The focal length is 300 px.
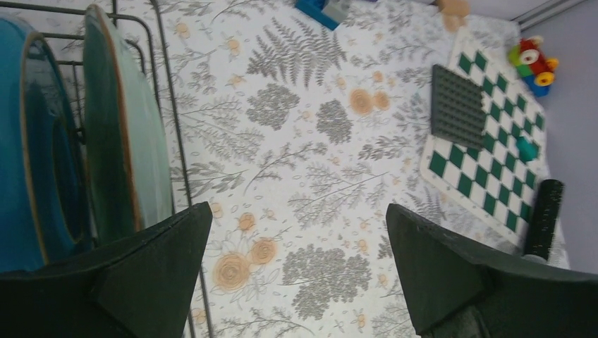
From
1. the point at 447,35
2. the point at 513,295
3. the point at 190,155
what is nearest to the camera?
the point at 513,295

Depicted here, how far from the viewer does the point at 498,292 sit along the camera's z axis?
0.065 meters

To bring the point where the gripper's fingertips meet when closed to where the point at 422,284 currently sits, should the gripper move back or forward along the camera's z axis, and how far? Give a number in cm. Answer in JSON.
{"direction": "back", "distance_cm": 4.5}

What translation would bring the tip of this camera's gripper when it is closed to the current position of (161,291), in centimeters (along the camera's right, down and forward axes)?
(-4.3, 2.0, -5.2)

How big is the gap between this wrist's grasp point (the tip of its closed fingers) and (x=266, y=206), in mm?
209

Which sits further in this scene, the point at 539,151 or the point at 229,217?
the point at 539,151

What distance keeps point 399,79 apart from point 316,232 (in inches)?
11.12

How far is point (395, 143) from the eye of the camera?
1.518 feet

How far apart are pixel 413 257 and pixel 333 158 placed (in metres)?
0.297

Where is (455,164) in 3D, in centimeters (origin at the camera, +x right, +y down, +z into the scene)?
(26.8, -1.3, 52.0)

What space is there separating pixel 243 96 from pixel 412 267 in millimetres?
296

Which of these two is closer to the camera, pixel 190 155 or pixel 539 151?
pixel 190 155

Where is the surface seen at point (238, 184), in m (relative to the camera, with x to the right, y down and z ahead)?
(-0.070, 0.013, 0.342)

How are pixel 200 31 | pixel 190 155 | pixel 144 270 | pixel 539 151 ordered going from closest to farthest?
pixel 144 270
pixel 190 155
pixel 200 31
pixel 539 151

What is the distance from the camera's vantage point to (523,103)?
65.1cm

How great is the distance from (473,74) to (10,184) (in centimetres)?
67.1

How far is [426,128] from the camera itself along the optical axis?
50.0 centimetres

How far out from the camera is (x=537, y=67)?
24.69 inches

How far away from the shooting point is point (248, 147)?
353 mm

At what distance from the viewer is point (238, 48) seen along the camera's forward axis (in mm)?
363

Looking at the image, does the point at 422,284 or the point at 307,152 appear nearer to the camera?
the point at 422,284

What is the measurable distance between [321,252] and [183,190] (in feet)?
0.596

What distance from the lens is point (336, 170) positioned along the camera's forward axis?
0.405m

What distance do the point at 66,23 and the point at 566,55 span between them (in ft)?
2.850

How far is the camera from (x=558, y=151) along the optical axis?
2.203 ft

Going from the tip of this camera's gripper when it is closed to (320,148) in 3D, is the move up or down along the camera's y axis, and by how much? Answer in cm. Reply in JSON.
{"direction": "up", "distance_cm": 5.0}

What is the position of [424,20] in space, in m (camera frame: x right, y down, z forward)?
(0.220, -0.269, 0.532)
